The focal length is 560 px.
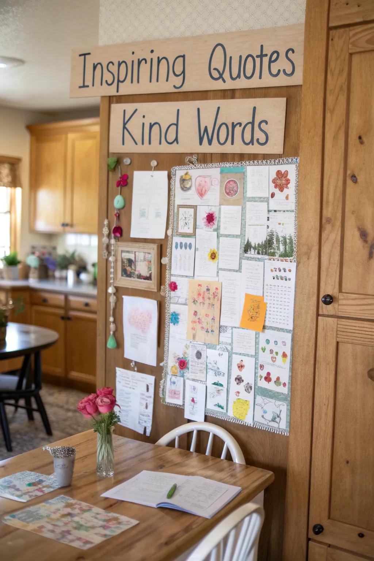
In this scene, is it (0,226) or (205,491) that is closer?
(205,491)

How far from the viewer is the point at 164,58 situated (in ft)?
6.84

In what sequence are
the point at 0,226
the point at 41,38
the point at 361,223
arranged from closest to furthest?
the point at 361,223 → the point at 41,38 → the point at 0,226

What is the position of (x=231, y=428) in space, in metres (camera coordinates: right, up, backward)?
(0.16, -0.53, -2.02)

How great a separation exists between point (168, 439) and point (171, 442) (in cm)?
17

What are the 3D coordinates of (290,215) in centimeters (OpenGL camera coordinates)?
(34, 21, -184)

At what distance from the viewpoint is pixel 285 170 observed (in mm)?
1846

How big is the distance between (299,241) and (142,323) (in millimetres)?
826

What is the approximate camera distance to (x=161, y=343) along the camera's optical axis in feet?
7.19

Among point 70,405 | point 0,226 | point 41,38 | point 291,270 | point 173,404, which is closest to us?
point 291,270

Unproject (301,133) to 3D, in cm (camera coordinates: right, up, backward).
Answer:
(34, 43, -164)

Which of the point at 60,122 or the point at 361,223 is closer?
the point at 361,223

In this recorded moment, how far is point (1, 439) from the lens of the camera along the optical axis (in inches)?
160

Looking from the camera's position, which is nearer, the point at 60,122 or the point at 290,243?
the point at 290,243

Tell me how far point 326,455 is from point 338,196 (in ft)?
2.47

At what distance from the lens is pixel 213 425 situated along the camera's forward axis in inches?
78.2

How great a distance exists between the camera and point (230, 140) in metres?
1.96

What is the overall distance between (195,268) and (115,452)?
71 centimetres

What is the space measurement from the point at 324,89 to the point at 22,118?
489 centimetres

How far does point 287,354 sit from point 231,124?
2.67 ft

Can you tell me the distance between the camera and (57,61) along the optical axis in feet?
13.1

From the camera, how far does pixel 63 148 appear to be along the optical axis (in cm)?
555

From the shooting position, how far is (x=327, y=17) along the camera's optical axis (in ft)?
5.18
